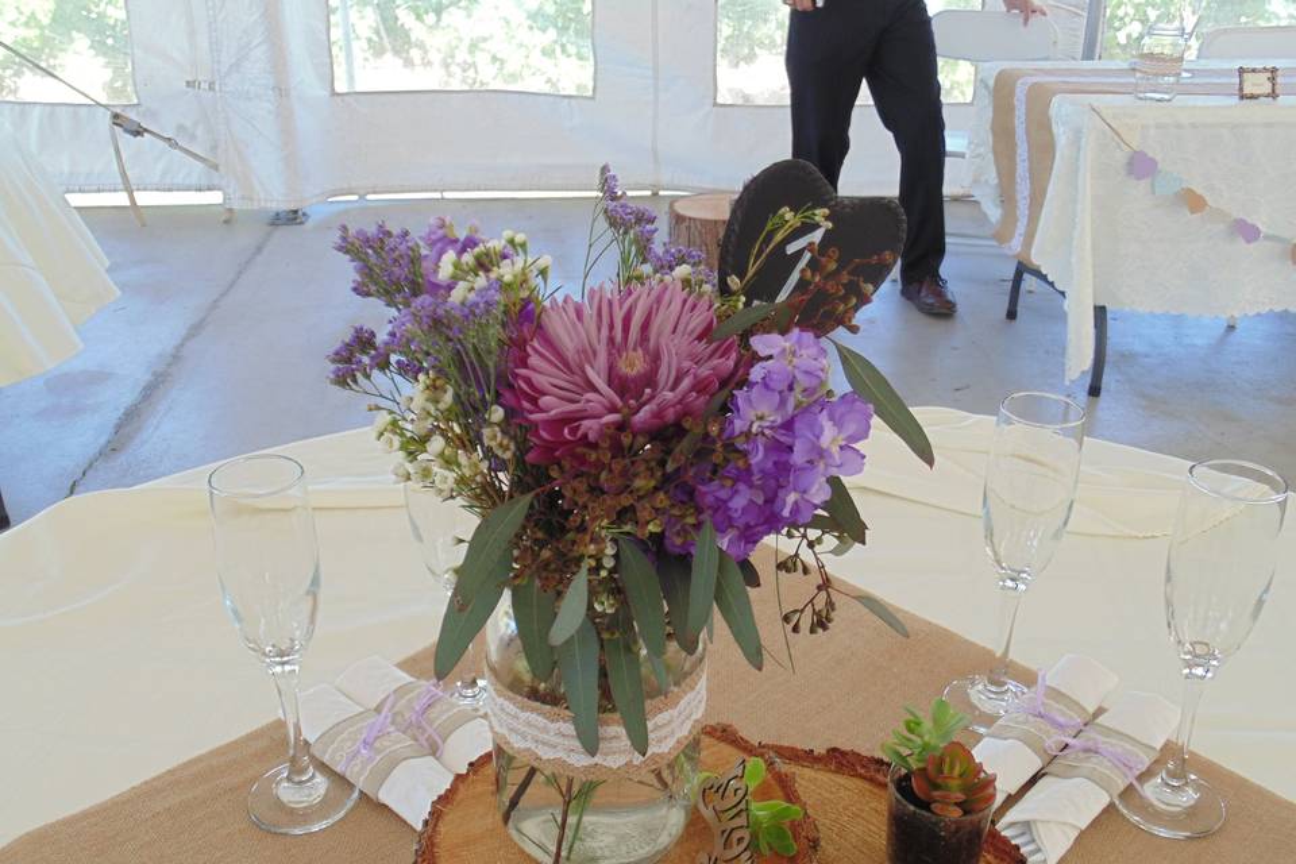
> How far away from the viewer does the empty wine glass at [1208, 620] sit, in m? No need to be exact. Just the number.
0.98
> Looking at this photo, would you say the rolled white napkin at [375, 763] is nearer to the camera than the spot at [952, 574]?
yes
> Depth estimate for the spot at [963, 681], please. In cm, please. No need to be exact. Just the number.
109
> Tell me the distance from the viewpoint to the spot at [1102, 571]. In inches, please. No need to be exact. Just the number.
47
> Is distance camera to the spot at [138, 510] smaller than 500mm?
no
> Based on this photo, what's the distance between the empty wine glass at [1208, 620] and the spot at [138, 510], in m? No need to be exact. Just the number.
0.70
